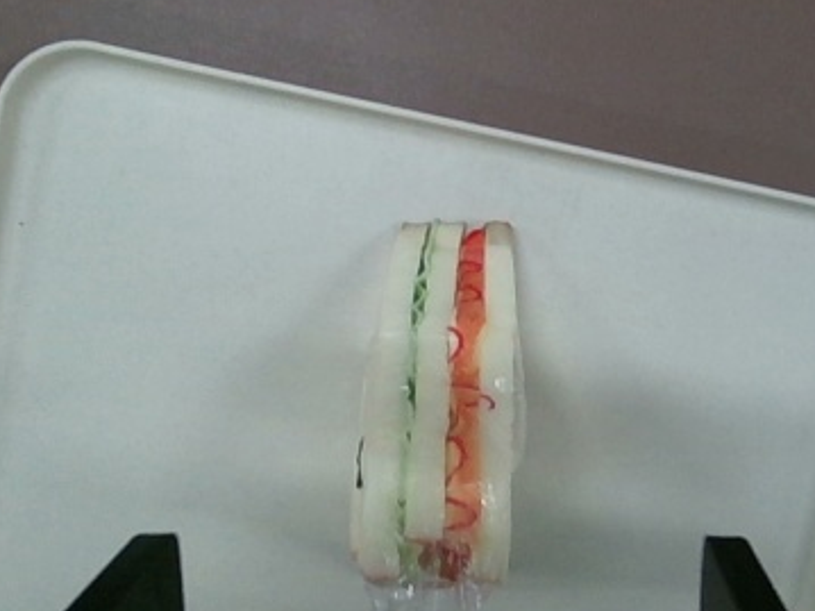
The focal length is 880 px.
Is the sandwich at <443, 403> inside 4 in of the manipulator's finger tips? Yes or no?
no
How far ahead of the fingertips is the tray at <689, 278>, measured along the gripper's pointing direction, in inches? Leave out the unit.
8.5
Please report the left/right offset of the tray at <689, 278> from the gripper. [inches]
3.5 right
